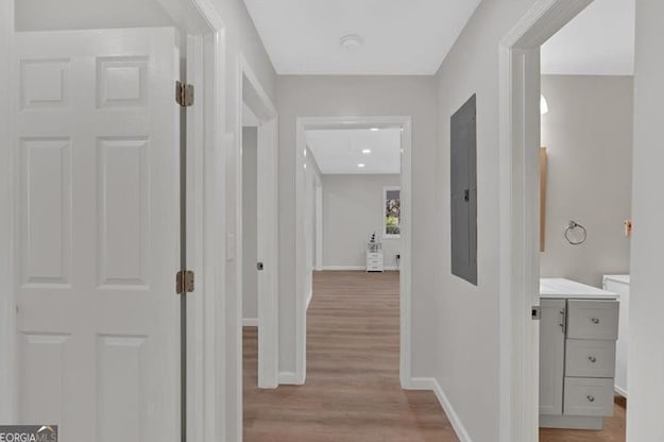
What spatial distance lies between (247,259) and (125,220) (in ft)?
10.4

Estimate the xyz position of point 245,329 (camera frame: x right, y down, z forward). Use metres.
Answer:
(-1.05, 1.32, 4.37)

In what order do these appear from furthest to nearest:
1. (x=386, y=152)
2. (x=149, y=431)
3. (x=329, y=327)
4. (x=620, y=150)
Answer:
(x=386, y=152) > (x=329, y=327) > (x=620, y=150) > (x=149, y=431)

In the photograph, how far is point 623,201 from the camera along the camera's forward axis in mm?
2799

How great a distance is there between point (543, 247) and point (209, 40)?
8.82 feet

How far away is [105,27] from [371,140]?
449 cm

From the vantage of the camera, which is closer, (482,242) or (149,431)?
(149,431)

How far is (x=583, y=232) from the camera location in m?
2.80

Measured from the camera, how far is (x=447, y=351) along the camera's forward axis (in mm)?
2554

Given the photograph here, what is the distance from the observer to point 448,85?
8.37 ft

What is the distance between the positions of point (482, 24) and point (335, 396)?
2.60 m

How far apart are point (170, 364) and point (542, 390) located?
217 cm

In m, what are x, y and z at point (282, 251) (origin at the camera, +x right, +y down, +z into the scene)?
(-0.41, 0.25, 2.93)

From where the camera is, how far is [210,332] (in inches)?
59.4

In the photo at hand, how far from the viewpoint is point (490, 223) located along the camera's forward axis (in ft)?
6.03

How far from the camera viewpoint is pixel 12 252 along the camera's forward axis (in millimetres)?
709

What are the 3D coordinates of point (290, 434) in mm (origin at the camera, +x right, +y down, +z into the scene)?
(-257, 1317, 2222)

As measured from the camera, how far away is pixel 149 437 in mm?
1450

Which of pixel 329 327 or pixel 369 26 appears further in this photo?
pixel 329 327

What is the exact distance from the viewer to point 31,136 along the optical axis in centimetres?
147

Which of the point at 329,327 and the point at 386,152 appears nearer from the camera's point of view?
the point at 329,327

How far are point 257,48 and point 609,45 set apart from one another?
227 cm

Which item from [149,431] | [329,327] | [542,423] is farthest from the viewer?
[329,327]
